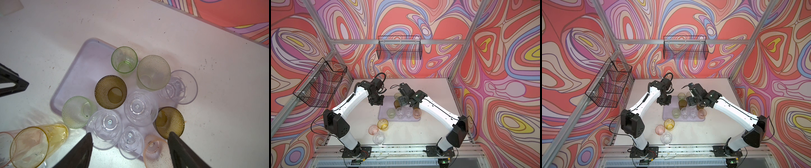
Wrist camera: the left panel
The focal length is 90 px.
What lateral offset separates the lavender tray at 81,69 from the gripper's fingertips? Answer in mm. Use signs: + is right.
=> -174
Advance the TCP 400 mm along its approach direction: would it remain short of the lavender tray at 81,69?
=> Nope.
